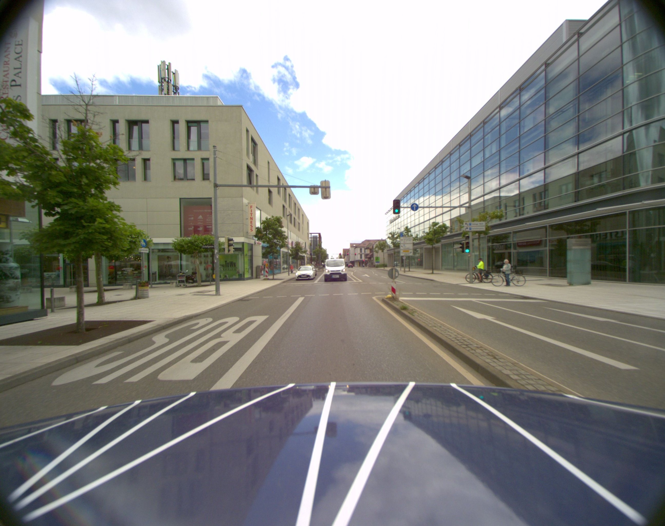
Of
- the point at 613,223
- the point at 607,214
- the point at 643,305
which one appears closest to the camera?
the point at 643,305

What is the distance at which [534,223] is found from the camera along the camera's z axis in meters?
17.3

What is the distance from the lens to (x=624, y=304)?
888 centimetres

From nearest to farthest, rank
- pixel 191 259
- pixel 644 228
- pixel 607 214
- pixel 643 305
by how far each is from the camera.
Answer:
pixel 643 305 → pixel 644 228 → pixel 607 214 → pixel 191 259

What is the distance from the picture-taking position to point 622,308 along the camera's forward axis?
829cm

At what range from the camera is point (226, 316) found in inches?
320

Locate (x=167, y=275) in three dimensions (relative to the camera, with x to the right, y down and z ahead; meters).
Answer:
(-16.15, 0.94, 22.74)

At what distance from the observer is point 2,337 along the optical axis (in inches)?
217

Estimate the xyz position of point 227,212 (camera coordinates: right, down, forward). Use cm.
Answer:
(-989, -490, 2174)

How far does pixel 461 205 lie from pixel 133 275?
3749cm

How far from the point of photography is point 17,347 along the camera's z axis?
16.0 feet

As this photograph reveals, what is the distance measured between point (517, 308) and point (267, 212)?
89.1 ft

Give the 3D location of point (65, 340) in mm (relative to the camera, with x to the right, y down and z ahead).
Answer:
(-6131, 1719, 5342)

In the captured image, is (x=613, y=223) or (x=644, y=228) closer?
(x=644, y=228)

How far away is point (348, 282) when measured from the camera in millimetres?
19622

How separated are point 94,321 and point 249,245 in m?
16.9

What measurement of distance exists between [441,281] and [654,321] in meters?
13.6

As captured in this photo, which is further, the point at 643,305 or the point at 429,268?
the point at 429,268

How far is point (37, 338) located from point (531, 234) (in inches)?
2599

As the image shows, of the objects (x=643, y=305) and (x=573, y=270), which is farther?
(x=573, y=270)

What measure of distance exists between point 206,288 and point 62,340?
11576 mm

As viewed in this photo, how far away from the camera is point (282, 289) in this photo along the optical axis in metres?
15.8

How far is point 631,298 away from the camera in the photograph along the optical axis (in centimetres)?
996
